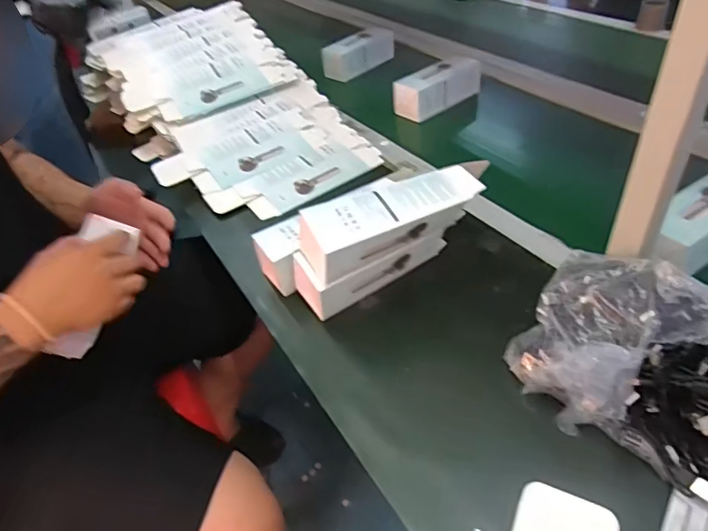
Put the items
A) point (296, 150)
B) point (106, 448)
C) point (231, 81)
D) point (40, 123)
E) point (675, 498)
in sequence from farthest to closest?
point (40, 123) > point (231, 81) > point (296, 150) > point (106, 448) > point (675, 498)

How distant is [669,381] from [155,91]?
0.89m

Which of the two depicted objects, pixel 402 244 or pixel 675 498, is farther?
pixel 402 244

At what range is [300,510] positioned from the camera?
1.19 metres

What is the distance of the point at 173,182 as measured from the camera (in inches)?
31.58

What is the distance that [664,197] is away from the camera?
45.1cm

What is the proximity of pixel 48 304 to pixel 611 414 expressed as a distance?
0.55 meters

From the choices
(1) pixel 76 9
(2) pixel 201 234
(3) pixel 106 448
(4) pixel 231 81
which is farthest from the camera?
(4) pixel 231 81

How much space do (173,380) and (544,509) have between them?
684 mm

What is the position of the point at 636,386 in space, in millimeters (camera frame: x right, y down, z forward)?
(227, 97, 413)

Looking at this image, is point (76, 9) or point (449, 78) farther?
point (449, 78)

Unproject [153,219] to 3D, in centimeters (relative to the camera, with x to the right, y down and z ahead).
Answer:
(-26.9, -6.1, 68.9)

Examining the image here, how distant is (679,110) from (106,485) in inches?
27.35

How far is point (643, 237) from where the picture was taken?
47.6 centimetres

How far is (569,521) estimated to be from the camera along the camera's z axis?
1.034 ft

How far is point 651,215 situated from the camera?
18.17 inches

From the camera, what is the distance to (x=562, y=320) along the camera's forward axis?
45.9 centimetres

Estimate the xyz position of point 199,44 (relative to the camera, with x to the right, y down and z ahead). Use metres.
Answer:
(-0.298, -0.427, 0.990)

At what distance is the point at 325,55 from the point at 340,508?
3.230 feet

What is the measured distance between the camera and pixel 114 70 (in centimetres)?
96.5

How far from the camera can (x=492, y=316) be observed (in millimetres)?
547

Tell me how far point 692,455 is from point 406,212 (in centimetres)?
30.9
